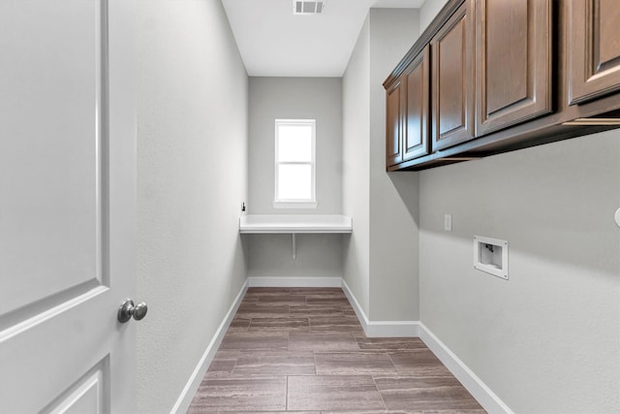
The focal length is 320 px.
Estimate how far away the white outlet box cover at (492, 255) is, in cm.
178.3
